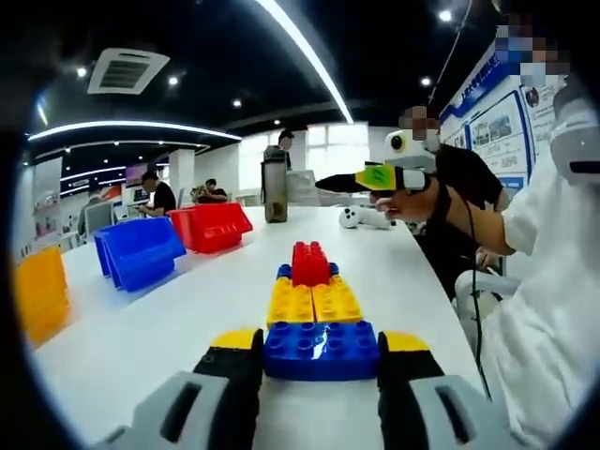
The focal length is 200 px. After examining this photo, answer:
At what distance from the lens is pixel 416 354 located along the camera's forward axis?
0.234 feet

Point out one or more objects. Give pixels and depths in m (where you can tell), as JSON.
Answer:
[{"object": "red bin", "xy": [211, 225]}, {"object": "red block", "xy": [310, 262], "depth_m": 0.166}, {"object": "wide blue block", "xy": [321, 361], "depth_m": 0.088}, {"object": "white table", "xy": [187, 319], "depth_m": 0.144}, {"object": "yellow bin", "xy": [37, 291]}, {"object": "blue bin", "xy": [139, 248]}]

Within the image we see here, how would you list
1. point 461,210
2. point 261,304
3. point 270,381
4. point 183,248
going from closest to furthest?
point 270,381, point 261,304, point 183,248, point 461,210

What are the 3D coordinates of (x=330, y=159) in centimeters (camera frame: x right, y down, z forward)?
(44.2, -209.7, 471.5)

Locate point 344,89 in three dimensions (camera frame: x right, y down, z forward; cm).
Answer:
(58.5, -284.5, 284.2)

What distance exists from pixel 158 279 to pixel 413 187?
34.9 cm

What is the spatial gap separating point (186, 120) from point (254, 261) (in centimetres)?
494.1

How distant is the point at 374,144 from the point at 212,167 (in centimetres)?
499.5

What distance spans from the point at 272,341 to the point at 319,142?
5.296m

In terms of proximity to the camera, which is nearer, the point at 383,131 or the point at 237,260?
the point at 237,260

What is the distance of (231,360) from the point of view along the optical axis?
2.74 inches

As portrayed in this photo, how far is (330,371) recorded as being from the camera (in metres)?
0.090

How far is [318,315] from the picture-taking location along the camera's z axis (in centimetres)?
12.9

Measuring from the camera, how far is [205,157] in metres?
5.541

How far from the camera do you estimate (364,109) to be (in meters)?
3.689

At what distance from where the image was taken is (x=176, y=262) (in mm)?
273

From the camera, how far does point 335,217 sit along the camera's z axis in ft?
2.256

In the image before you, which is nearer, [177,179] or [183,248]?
[183,248]
